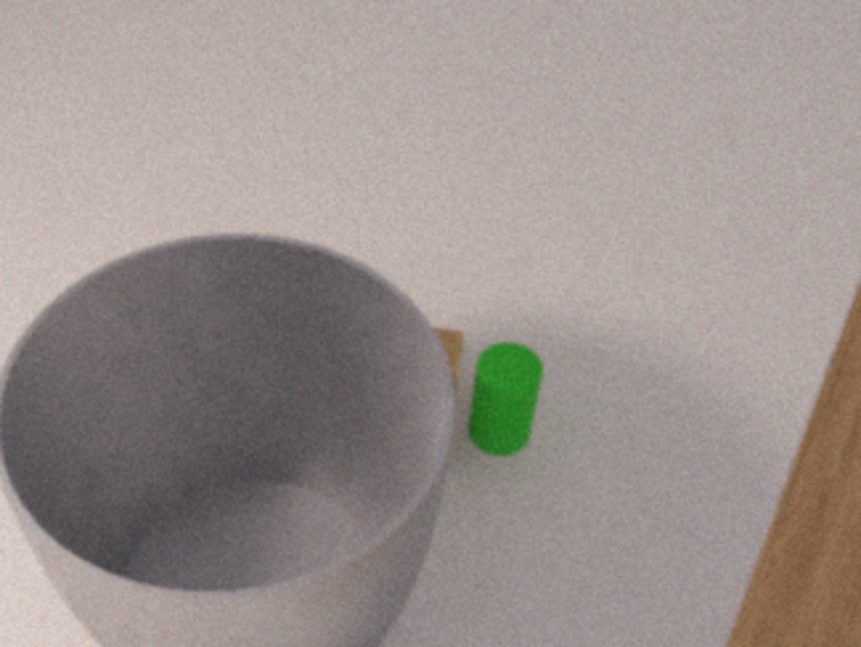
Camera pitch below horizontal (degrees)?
48°
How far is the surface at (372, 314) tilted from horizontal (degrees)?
89°
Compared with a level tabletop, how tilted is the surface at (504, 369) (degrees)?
0°
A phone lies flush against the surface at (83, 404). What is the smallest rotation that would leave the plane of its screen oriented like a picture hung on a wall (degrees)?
5°
